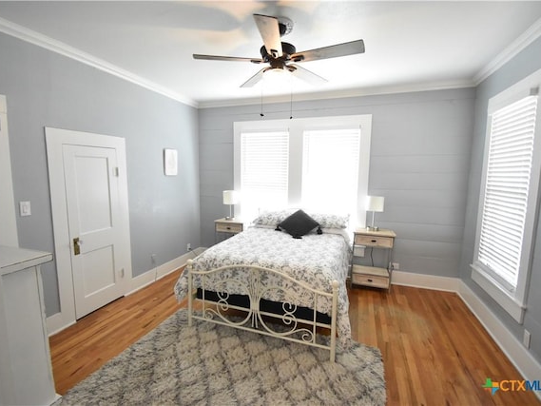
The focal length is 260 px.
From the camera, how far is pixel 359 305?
3192 mm

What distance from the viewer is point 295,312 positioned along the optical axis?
2373 mm

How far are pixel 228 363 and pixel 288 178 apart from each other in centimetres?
267

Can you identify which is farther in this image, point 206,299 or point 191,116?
point 191,116

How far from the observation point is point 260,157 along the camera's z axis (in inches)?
168

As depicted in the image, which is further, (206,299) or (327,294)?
(206,299)

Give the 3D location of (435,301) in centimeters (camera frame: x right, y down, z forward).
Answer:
(200, 120, 331)

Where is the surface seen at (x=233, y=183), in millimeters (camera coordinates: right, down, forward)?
(-639, -341, 4472)

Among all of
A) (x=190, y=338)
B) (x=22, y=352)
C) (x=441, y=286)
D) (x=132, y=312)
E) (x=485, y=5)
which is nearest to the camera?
(x=22, y=352)

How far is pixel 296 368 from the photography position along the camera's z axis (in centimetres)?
211

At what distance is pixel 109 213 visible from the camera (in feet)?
9.89

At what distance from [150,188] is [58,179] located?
1202 millimetres

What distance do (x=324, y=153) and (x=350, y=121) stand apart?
0.56m

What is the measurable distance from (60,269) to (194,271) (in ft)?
4.43

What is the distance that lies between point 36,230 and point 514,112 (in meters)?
4.44

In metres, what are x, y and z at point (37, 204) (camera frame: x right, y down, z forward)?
(-2.12, 0.02, 2.31)

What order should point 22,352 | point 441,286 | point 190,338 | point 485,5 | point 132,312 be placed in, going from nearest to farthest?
point 22,352, point 485,5, point 190,338, point 132,312, point 441,286

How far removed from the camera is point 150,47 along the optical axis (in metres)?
2.45

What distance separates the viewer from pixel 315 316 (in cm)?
221

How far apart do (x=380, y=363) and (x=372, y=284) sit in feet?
4.60

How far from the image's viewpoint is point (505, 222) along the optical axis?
2513 millimetres

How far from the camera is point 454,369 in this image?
218 cm

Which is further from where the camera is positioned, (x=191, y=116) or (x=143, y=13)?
(x=191, y=116)
